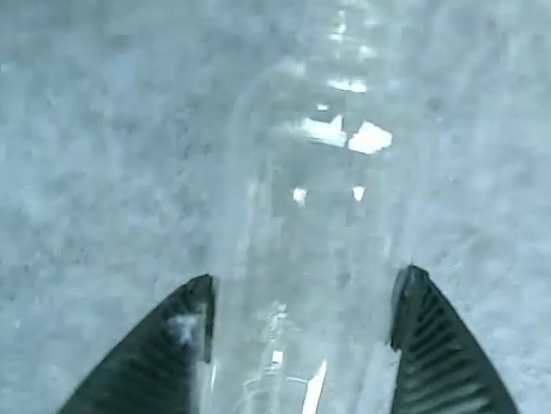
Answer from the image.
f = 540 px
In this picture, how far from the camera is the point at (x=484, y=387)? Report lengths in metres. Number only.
0.087
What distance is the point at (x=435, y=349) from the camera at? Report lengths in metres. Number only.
0.097
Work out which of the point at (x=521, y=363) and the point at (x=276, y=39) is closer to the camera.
point at (x=276, y=39)
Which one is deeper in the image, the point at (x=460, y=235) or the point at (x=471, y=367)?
point at (x=460, y=235)
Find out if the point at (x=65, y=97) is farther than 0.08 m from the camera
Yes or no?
yes
